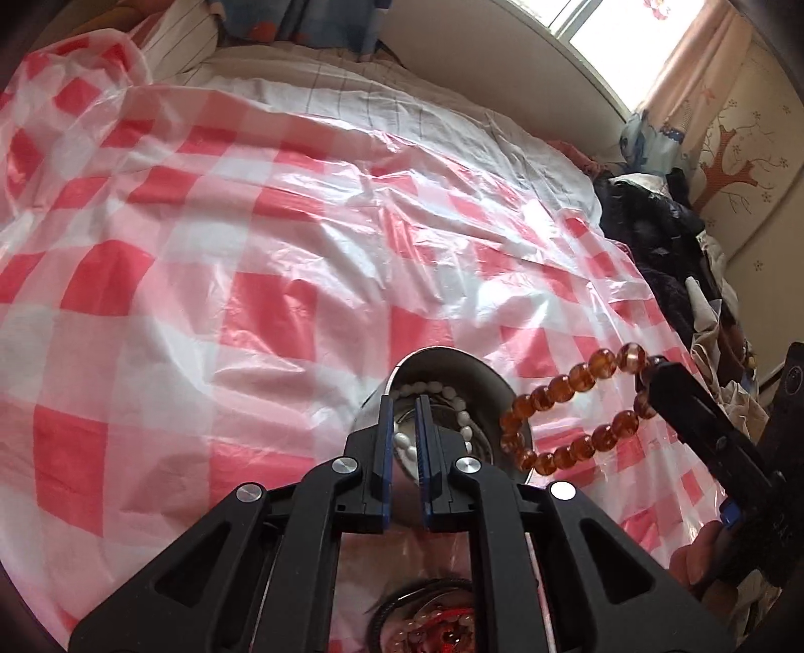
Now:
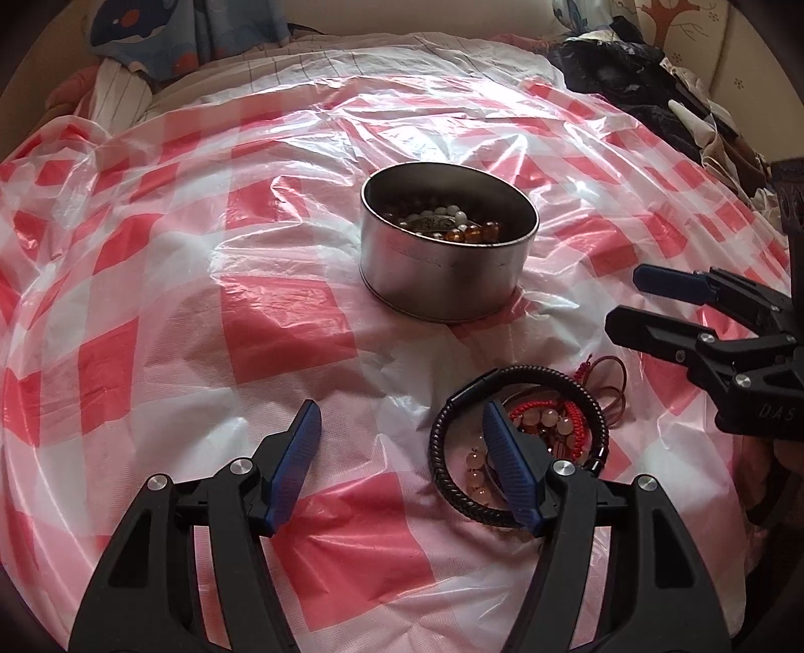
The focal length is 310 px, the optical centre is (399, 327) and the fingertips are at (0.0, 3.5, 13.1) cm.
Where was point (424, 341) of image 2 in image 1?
[390, 543]
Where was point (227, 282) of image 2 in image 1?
[216, 454]
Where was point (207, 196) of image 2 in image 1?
[209, 261]
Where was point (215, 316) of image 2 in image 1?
[202, 490]
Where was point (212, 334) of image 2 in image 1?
[197, 506]
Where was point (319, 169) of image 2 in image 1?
[341, 284]
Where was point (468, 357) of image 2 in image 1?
[421, 560]
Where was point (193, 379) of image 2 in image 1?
[171, 536]
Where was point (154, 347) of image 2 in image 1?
[131, 493]
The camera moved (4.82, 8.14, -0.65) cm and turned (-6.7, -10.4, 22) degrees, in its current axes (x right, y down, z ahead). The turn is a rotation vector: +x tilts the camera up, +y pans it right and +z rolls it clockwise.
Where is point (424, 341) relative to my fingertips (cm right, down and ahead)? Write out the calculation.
Same point in image 1: (390, 543)
Lens distortion: too large to triangulate
Estimated depth: about 14.8 cm
Right of the camera = (x - centre x) * depth / focal length = (424 - 399) * 14.8 / 310 = 1.2 cm
Down from the camera = (y - centre y) * depth / focal length = (341 - 327) * 14.8 / 310 = 0.7 cm
Offset = (right, down, depth) - fingertips = (1.2, 0.7, 14.8) - (0.0, 3.5, 13.1) = (1.2, -2.8, 1.7) cm
Would the fingertips close on that exact spot? no
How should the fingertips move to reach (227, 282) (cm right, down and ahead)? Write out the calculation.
Same point in image 1: (216, 454)
Lens distortion: too large to triangulate
Estimated depth: about 12.9 cm
Right of the camera: about -8.1 cm
Down from the camera: about -2.1 cm
Offset = (right, down, depth) - fingertips = (-8.1, -2.1, 12.9) - (0.0, 3.5, 13.1) = (-8.1, -5.6, -0.2) cm
Would the fingertips close on that exact spot? no
